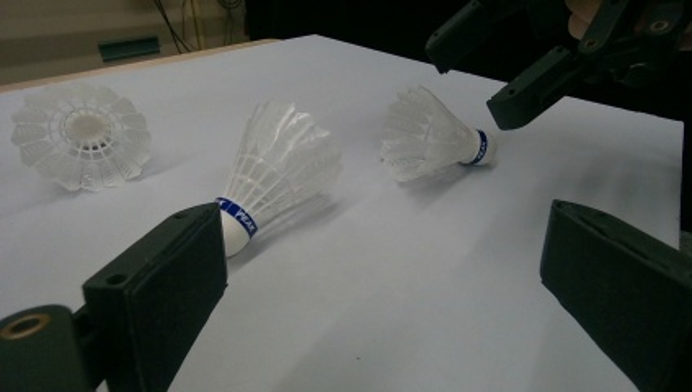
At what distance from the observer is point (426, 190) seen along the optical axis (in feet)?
0.773

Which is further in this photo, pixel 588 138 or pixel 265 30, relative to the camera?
pixel 265 30

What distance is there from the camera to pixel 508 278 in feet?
0.578

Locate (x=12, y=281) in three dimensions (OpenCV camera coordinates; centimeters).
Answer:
(-14.9, 3.8, 15.7)

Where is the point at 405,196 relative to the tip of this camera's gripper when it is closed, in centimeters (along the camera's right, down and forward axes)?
(2.8, -0.7, 11.5)

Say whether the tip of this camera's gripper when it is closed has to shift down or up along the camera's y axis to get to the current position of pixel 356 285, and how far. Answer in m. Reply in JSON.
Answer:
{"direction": "down", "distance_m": 0.034}

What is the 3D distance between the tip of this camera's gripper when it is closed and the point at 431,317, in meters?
0.068

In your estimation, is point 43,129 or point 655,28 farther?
point 43,129

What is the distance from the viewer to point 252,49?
49.2cm

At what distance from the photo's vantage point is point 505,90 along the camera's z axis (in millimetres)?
170

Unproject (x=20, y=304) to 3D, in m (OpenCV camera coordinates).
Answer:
(-0.138, 0.046, 0.149)

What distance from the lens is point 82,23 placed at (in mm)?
1154

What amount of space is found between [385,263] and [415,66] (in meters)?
0.374

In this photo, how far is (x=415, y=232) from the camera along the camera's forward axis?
0.201 m

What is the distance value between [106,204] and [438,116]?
20.7 cm

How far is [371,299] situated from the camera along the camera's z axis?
0.161m

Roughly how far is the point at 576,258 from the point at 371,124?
0.252 metres

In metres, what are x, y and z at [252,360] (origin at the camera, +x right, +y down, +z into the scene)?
(-0.036, 0.063, 0.135)

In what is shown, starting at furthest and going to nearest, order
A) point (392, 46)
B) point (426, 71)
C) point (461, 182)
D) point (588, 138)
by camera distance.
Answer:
point (392, 46), point (426, 71), point (588, 138), point (461, 182)

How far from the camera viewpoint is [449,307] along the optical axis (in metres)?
0.160

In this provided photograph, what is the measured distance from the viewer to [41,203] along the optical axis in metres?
0.202

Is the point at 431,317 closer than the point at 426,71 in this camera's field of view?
Yes

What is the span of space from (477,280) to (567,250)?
0.328 feet

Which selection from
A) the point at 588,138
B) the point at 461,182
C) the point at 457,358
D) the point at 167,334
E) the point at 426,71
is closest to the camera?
the point at 167,334

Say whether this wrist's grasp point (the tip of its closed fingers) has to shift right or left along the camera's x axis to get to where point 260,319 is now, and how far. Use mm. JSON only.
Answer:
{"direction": "left", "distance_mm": 46}

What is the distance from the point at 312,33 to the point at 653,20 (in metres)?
1.222

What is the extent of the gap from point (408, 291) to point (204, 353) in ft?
0.298
